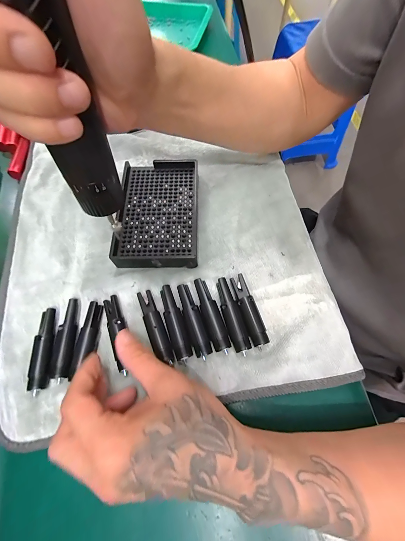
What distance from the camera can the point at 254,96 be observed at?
0.215 meters

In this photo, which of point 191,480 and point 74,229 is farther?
point 74,229

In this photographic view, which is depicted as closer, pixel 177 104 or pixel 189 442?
pixel 189 442

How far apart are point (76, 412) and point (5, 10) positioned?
19.2cm

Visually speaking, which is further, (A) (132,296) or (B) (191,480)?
(A) (132,296)

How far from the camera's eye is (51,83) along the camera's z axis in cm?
10.1

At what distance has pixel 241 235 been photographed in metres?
0.276

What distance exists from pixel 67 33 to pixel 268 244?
227 mm

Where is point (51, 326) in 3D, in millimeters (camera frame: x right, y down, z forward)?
(-143, 53, 225)

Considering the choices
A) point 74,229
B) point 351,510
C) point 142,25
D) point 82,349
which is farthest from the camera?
point 74,229

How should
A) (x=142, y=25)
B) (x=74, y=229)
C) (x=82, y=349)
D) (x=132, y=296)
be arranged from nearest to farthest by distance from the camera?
(x=142, y=25) → (x=82, y=349) → (x=132, y=296) → (x=74, y=229)

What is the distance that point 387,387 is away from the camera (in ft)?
1.092

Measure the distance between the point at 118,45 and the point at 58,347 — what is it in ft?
0.727

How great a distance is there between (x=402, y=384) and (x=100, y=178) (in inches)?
16.75

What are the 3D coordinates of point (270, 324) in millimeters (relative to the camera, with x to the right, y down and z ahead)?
(67, 53, 234)

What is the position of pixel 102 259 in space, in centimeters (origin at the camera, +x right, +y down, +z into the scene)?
(-11.2, -1.2, 26.7)

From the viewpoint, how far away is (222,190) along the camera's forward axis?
0.303m

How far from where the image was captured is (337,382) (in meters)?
0.209

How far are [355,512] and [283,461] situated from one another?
0.148 feet

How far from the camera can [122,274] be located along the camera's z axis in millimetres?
251

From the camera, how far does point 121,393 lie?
20.1 centimetres

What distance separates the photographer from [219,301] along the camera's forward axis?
24.5cm
